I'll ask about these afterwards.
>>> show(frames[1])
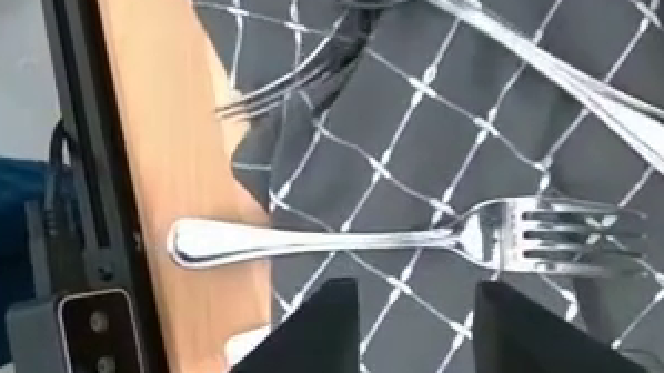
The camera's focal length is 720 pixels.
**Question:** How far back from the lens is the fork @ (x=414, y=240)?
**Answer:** Approximately 26.9 centimeters.

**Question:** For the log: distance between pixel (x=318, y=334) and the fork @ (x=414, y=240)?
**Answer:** I get 19.1 centimeters.

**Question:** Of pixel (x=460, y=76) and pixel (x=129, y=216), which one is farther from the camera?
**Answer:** That would be pixel (x=129, y=216).

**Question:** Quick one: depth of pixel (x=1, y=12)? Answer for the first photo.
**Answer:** That's 131.0 centimeters.

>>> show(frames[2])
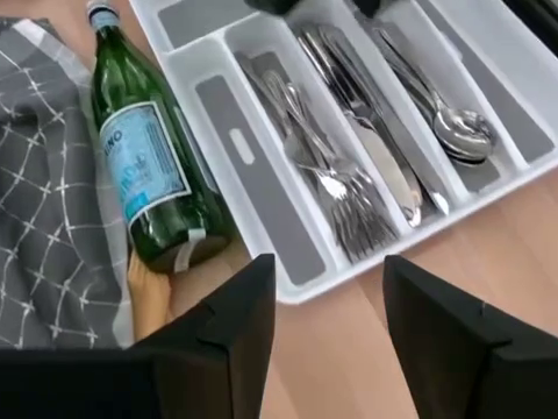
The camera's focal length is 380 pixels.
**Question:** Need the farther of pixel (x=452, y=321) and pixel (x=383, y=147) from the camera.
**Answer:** Pixel (x=383, y=147).

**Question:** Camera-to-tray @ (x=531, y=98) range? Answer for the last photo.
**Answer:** About 33.9 centimeters from the camera.

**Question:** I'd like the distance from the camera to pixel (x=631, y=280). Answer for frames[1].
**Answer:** I'd say 25.1 centimeters.

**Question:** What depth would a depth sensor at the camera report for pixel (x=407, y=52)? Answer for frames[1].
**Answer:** Pixel (x=407, y=52) sits about 26.7 centimeters away.

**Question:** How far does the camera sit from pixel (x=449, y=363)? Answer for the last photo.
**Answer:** 6.9 centimeters or so.

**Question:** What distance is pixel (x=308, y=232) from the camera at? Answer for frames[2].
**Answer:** Somewhere near 33.7 centimeters.

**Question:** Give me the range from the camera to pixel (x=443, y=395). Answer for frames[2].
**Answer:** It's roughly 7.1 centimeters from the lens.

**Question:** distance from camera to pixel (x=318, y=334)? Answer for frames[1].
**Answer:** Roughly 8.1 centimeters from the viewpoint.

